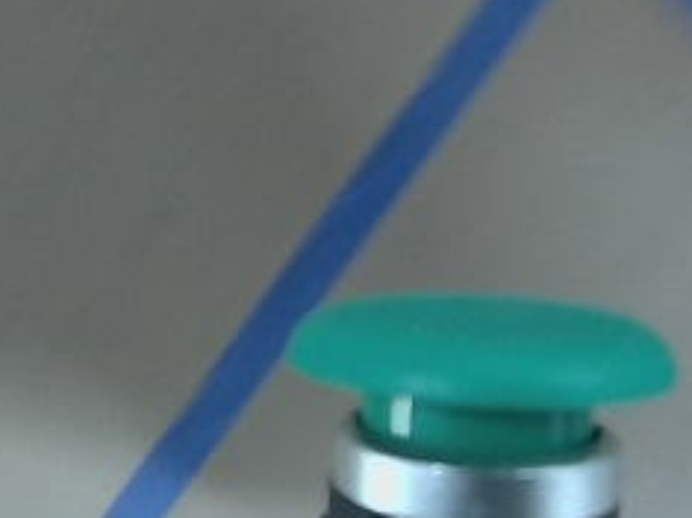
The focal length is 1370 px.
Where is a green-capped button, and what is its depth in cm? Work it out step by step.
Pixel: (472, 381)
Edges: (316, 379), (672, 379)
Apparent span = 672 − 316 = 356 px
Real span ≈ 3.9 cm
Distance = focal length × real span / apparent span = 1370 × 3.9 / 356 = 15.0 cm
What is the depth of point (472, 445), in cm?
14.2
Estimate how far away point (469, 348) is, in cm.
14.1
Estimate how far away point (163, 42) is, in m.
0.255
